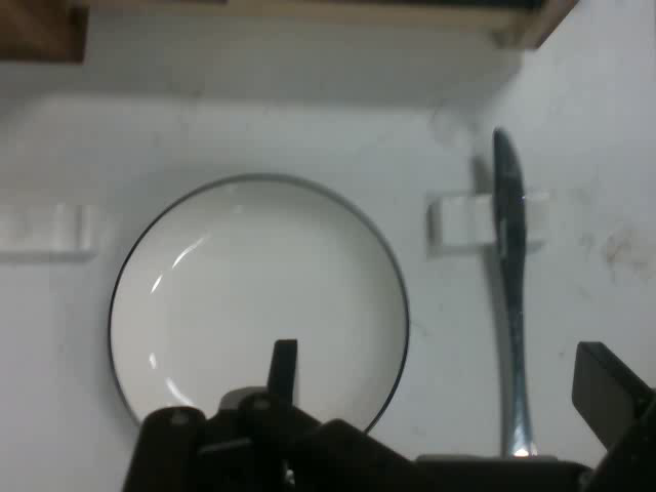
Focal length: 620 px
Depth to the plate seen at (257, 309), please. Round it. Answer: Its depth is about 41 centimetres.
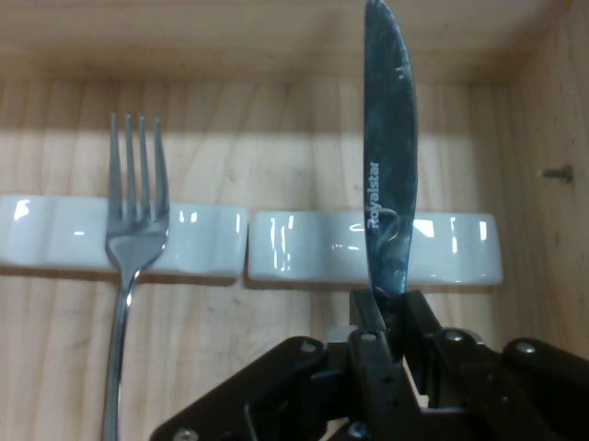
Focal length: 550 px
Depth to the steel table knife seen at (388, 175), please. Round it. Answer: Its depth is about 18 centimetres.
